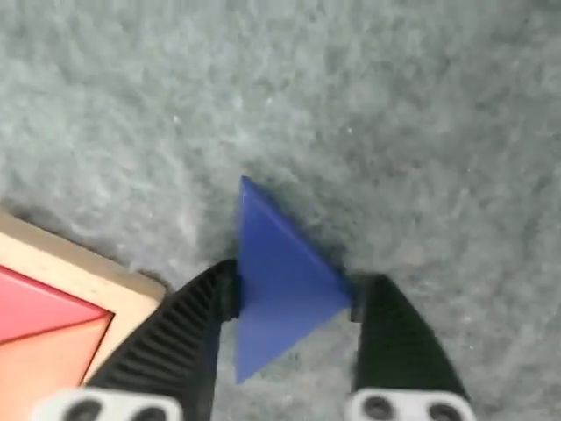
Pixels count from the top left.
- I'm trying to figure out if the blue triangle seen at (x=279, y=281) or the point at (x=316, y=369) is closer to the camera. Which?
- The blue triangle seen at (x=279, y=281).
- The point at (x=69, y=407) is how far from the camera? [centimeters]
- 7.2 centimeters.
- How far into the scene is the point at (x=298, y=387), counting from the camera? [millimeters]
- 137 millimeters.
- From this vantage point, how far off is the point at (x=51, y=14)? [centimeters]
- 9.4 centimeters.
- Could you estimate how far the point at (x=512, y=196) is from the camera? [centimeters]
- 10.9 centimeters.
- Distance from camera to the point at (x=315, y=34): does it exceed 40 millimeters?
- Yes.
